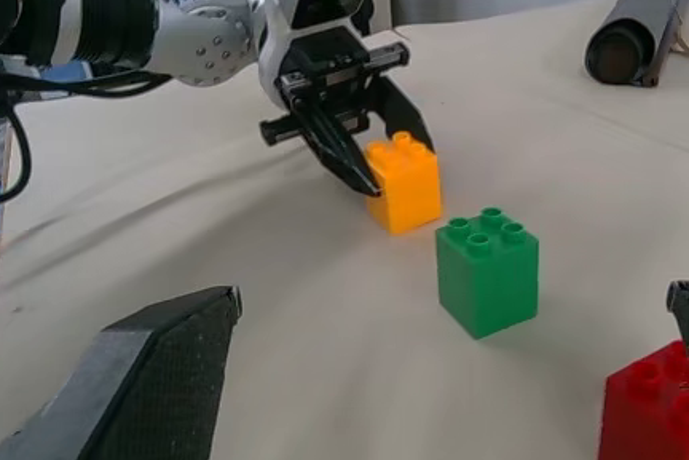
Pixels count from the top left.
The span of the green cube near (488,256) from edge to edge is 0.041 meters.
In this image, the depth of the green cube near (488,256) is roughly 0.242 meters.
